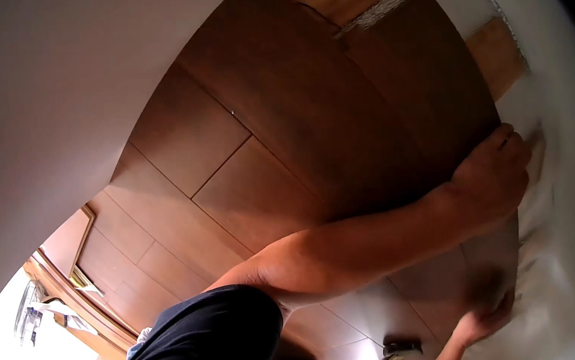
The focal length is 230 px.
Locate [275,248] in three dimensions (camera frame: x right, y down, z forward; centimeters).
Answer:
(-1.2, 7.4, 24.6)

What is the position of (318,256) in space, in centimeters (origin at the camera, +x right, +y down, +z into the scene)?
(3.1, 7.4, 21.7)

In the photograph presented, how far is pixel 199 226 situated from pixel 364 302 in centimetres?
29.1

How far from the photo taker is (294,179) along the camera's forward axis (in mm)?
251

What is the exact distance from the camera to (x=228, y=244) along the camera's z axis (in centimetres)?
30.4

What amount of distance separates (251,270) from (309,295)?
6.5cm

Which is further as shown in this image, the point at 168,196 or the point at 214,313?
the point at 168,196

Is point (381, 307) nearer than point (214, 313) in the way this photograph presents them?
No

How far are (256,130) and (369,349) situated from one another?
56.8 centimetres

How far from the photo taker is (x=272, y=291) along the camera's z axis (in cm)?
21.6

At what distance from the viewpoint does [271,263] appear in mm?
226

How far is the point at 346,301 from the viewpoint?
1.101 ft

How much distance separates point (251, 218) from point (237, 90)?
15.2cm

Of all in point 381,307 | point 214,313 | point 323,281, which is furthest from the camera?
point 381,307

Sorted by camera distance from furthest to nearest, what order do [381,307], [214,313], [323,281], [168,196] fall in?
1. [381,307]
2. [168,196]
3. [323,281]
4. [214,313]

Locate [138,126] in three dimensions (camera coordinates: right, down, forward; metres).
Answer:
(-0.178, -0.069, 0.237)

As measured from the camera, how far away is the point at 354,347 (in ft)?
1.422

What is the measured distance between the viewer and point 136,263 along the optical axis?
368mm

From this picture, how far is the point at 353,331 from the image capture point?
15.25 inches

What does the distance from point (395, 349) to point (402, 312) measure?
0.175 metres

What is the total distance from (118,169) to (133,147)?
54 millimetres

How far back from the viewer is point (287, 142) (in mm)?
232
